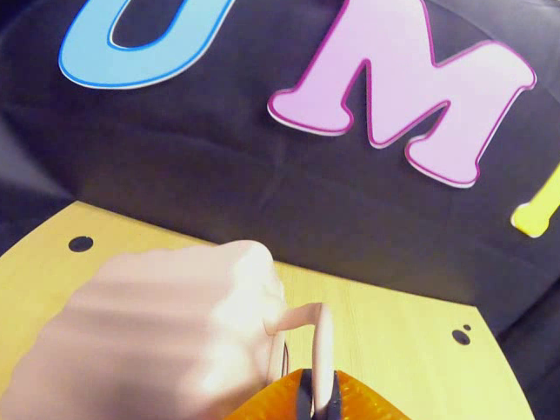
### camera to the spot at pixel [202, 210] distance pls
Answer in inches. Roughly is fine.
approx. 19 inches

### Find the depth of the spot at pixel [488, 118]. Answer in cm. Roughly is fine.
approx. 32 centimetres

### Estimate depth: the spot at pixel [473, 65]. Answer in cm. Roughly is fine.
approx. 29 centimetres

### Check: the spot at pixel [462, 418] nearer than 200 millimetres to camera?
no

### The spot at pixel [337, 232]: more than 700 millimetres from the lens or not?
no

